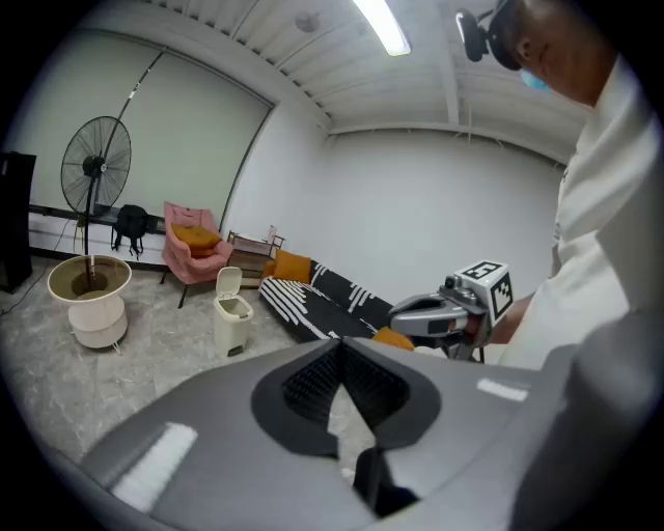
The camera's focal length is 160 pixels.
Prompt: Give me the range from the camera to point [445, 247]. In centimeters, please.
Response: 128

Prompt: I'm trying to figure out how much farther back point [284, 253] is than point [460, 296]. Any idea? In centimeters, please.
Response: 166

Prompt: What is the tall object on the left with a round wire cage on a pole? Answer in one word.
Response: Fan

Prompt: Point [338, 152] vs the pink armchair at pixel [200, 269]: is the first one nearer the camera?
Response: no

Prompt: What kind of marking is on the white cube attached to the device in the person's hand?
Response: It has black and white square patterns that look like printed tracking markers.

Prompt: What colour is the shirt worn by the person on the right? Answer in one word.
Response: White

